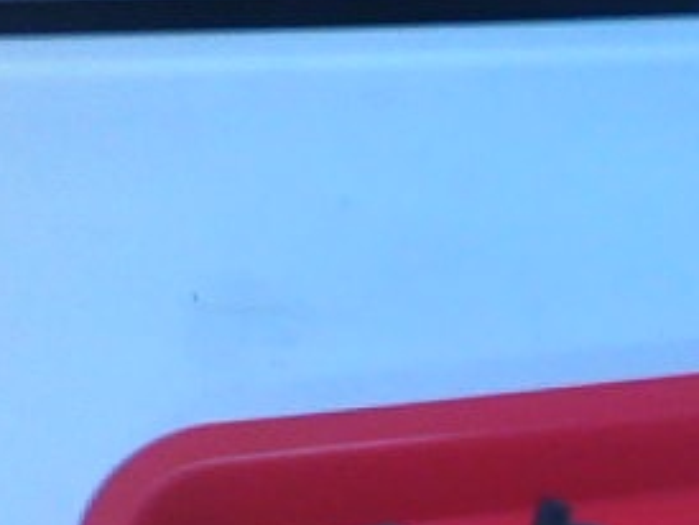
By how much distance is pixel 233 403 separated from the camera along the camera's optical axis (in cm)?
38.2

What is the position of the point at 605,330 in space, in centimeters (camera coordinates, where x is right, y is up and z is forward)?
(8.3, -2.2, 40.1)

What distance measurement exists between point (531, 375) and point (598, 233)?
2.55 inches

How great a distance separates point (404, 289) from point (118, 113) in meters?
0.122

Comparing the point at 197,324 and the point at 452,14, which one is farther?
the point at 452,14

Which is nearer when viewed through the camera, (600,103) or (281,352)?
(281,352)

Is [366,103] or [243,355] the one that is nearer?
[243,355]

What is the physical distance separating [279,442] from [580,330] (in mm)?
116

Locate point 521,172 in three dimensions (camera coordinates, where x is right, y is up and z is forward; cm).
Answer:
(6.1, 3.2, 44.1)

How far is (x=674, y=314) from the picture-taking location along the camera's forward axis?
1.329 feet

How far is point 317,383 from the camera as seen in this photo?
0.387m

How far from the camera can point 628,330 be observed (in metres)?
0.401

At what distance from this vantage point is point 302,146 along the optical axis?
17.49 inches

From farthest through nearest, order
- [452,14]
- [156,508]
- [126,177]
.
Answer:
[452,14]
[126,177]
[156,508]

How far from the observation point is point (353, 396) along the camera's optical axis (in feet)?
1.259

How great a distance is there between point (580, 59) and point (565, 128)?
0.037 m

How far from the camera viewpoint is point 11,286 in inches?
15.95

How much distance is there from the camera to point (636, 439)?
348 millimetres

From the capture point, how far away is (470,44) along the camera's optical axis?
477 mm

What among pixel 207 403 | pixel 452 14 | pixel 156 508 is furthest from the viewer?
pixel 452 14

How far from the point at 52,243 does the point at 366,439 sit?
137 mm

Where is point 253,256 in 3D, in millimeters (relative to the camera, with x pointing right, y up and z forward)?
(-31, 2, 415)
